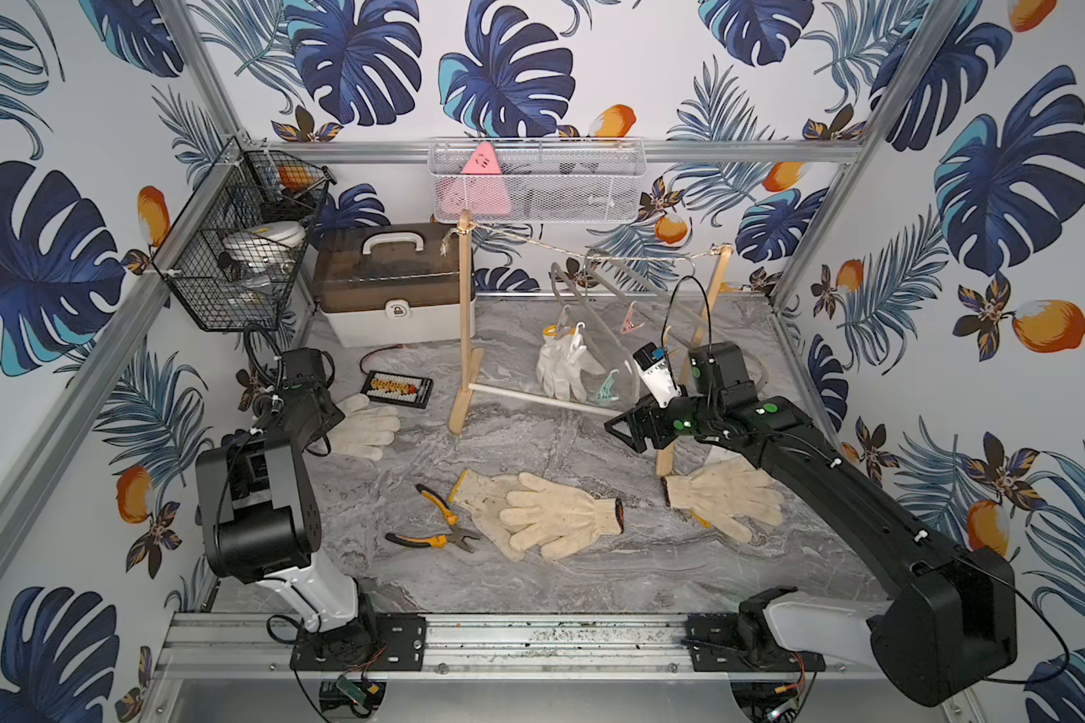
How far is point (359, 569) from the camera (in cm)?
83.6
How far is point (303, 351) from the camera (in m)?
0.771
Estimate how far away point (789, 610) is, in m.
0.618
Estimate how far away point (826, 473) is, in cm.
50.9
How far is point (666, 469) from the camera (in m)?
0.942
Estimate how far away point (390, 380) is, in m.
1.057
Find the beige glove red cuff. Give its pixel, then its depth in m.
(556, 520), 0.874 m
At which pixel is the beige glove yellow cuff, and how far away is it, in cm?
(486, 495), 90.6 cm
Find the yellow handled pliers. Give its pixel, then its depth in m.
(455, 535), 0.858 m
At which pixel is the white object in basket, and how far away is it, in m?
(266, 246), 0.815 m
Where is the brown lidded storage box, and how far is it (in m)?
(381, 282), 0.973 m
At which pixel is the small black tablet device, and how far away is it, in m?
(379, 386), 1.042 m
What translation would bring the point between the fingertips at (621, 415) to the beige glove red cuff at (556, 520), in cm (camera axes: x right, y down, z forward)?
-10.4, 19.4, 5.9
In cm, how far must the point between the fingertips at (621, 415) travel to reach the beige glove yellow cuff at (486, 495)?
29.4
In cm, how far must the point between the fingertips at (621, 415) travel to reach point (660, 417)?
10.6
